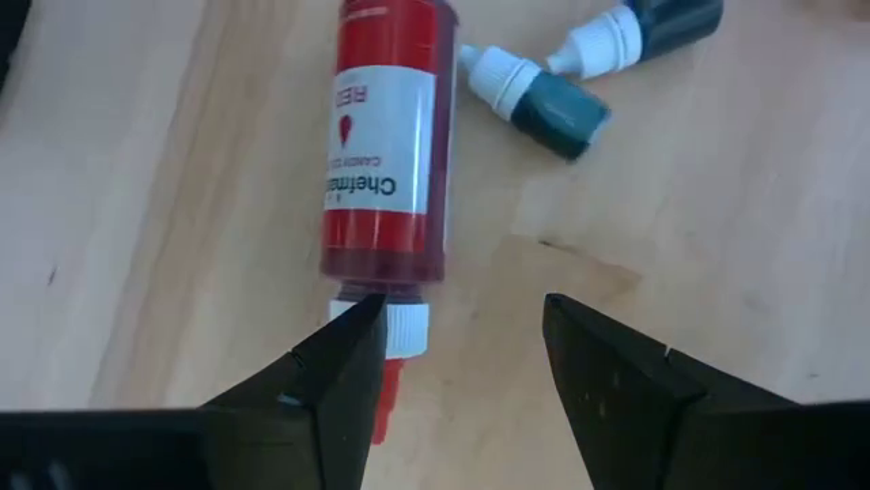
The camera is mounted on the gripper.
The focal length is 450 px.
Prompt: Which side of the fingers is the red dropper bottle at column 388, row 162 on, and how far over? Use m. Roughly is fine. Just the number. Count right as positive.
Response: -0.02

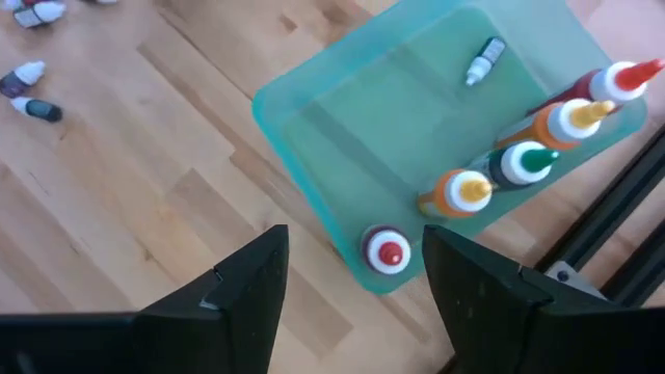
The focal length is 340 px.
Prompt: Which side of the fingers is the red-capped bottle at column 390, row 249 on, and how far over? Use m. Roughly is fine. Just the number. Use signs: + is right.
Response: 0.03

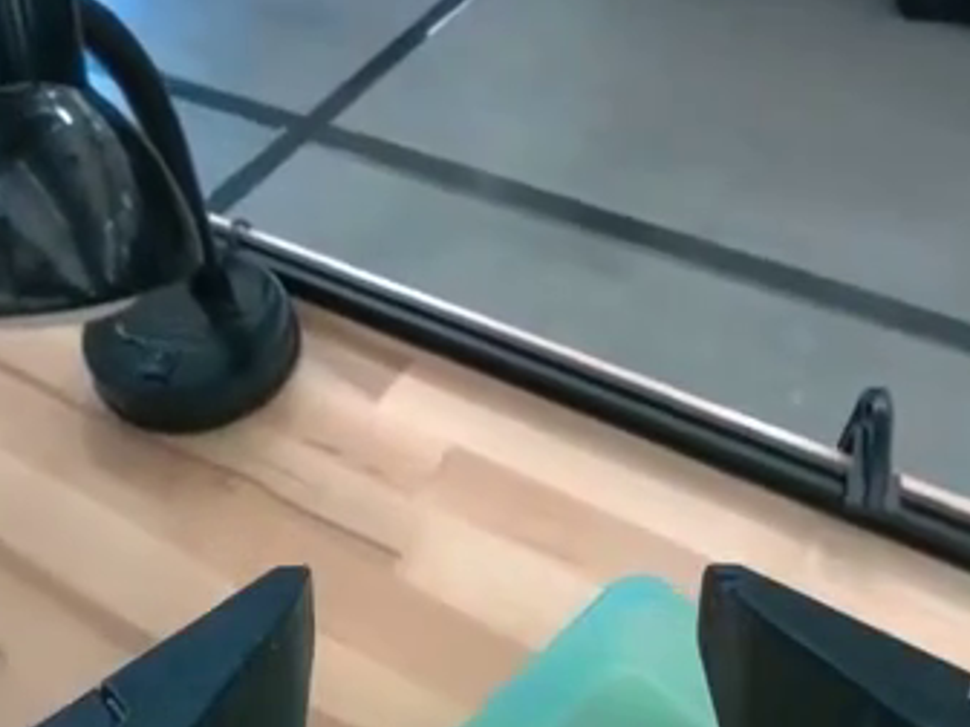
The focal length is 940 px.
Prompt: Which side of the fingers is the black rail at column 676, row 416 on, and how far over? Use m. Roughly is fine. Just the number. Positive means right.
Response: 0.12

